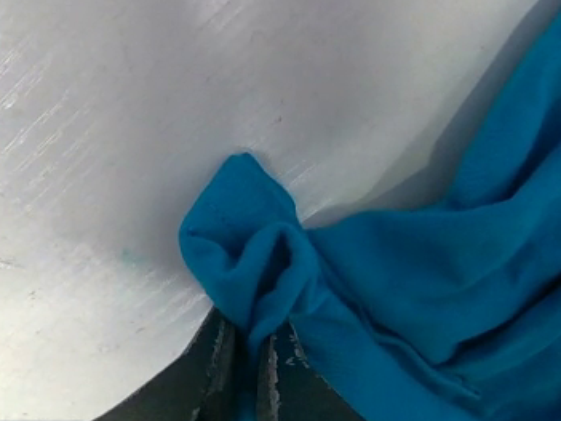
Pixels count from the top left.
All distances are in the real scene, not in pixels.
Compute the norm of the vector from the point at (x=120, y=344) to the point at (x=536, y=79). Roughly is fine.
Best guess: 12 centimetres.
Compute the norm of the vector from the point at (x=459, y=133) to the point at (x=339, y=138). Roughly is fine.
Best guess: 3 centimetres.
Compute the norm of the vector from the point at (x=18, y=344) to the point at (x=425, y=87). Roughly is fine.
Best guess: 11 centimetres.
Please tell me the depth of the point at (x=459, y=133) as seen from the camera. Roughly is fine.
Maybe 15 centimetres.
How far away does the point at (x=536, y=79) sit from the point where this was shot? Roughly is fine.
It's about 14 centimetres away.
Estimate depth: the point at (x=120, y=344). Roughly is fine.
About 16 centimetres from the camera.
